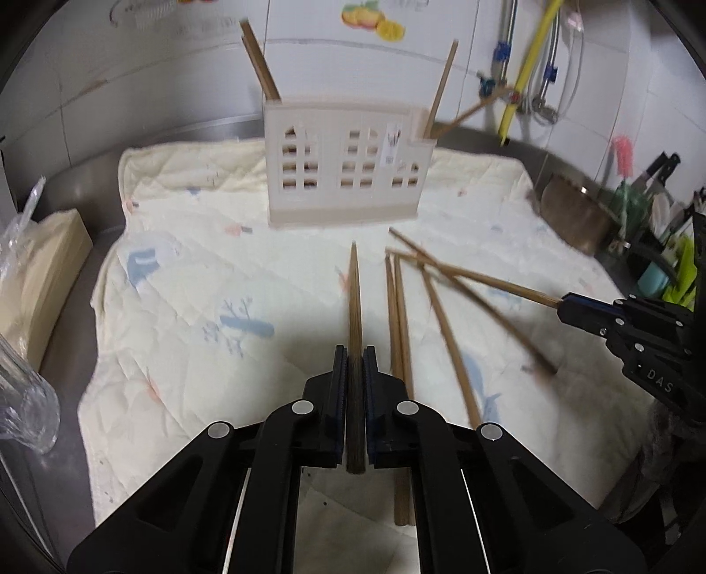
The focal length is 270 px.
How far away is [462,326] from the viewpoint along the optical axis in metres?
0.223

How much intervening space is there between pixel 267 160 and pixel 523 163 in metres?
0.550

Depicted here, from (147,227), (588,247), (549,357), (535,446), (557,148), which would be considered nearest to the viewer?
(535,446)

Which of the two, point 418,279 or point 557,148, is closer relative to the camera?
point 418,279

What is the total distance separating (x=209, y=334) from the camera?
0.188 metres

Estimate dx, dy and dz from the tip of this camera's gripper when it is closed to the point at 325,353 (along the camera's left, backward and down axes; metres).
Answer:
(0.021, -0.062, 0.015)

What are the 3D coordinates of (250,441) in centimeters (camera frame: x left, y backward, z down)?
(3.2, -6.8, 4.8)

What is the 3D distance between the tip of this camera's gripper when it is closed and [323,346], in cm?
7.2

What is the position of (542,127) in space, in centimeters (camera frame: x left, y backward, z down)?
(-44.7, -45.4, -37.8)

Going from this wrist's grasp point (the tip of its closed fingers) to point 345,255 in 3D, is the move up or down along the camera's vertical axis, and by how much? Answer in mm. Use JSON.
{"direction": "up", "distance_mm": 65}

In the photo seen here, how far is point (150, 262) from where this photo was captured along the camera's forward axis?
0.223m

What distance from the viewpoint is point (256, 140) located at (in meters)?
0.292

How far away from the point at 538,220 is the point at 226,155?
523mm

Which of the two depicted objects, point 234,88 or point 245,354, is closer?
point 245,354

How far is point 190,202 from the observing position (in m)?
0.293

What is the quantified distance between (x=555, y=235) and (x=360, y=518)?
49.9cm

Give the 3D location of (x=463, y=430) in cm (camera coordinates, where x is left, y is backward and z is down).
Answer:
(-3.4, -7.2, 4.6)

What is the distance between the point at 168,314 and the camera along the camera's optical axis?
194 millimetres

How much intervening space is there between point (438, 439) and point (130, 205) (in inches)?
16.03

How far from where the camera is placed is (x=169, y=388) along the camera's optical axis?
150 millimetres

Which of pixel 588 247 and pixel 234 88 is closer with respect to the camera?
pixel 234 88

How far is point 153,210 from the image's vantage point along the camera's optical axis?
0.270 meters

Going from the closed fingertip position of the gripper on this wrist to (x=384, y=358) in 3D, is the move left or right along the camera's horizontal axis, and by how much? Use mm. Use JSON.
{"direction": "right", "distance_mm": 21}

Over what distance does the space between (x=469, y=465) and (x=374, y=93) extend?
43.5 cm

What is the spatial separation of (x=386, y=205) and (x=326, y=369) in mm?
211

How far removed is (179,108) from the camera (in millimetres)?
248

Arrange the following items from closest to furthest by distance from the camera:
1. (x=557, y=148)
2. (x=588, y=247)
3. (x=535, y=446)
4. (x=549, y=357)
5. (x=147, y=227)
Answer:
(x=535, y=446), (x=549, y=357), (x=147, y=227), (x=588, y=247), (x=557, y=148)
